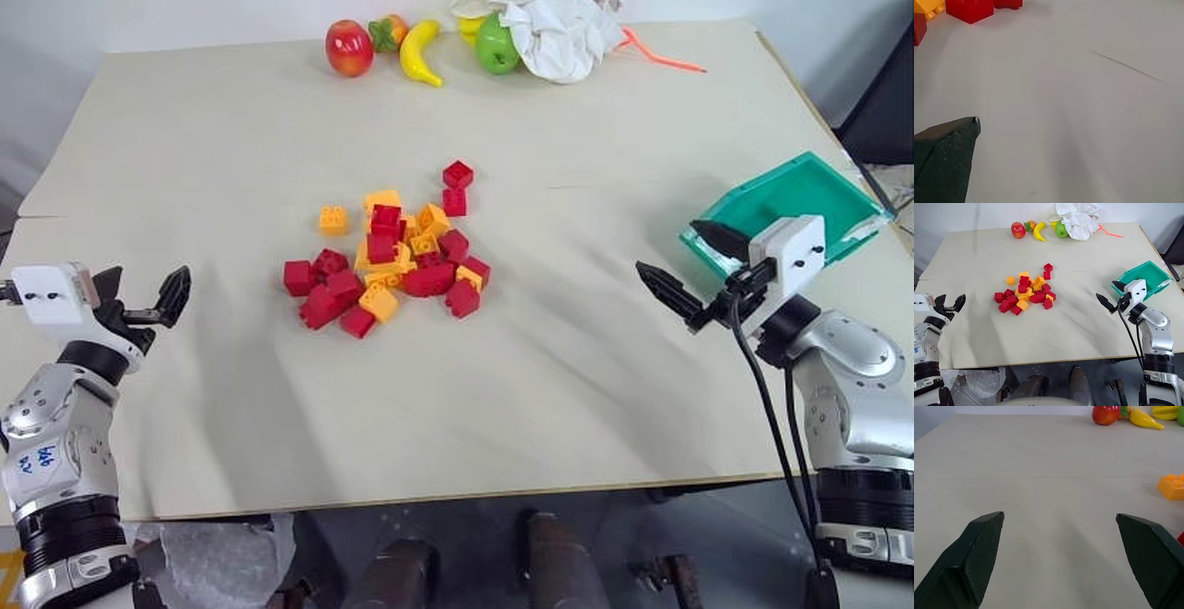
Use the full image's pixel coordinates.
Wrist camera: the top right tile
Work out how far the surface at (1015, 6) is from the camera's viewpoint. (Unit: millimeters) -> About 335mm from the camera.
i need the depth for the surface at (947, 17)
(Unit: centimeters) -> Its depth is about 31.2cm.
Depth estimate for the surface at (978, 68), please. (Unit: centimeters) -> Its depth is about 25.9cm.
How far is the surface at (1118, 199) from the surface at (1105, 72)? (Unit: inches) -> ~4.9in
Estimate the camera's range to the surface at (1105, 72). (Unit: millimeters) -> It's roughly 277mm from the lens.
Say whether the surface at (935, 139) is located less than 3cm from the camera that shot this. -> No
